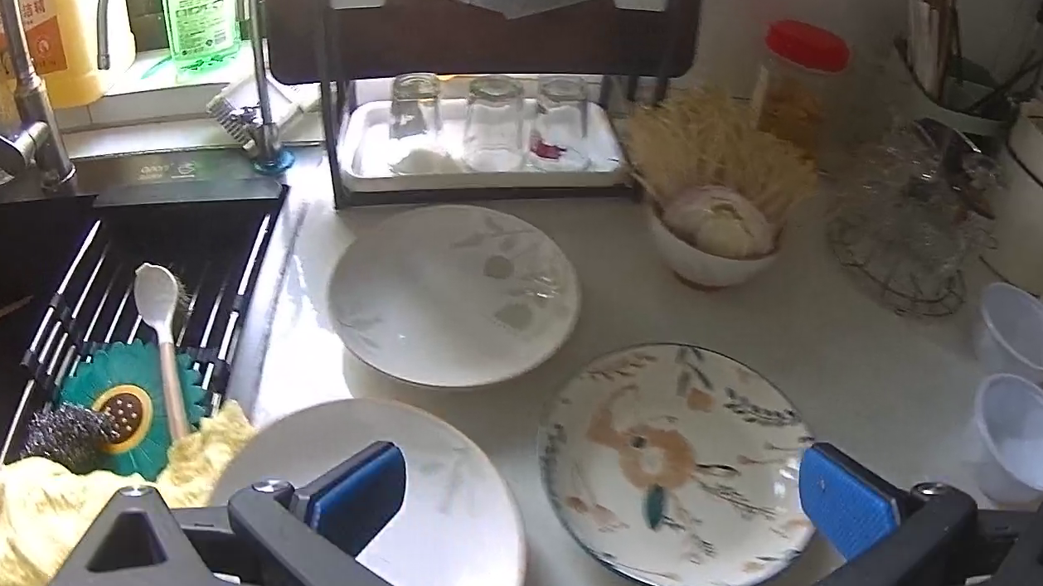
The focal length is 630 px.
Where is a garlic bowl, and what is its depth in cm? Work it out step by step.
Location: (718, 244)
Edges: (673, 198), (776, 249)
Apparent size = √((776 - 673)² + (249 - 198)²) = 115 px
Physical size ≈ 8.7 cm
Depth = focal length × physical size / apparent size = 630 × 8.7 / 115 = 47.7 cm
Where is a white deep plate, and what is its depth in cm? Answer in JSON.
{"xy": [448, 515], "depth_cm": 34.5}
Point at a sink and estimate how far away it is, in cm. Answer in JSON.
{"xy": [109, 297], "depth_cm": 49.4}
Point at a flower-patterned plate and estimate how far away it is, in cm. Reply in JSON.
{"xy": [676, 465], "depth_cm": 39.5}
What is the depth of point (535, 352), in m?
0.433
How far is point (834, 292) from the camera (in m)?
0.557
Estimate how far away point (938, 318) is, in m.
0.559
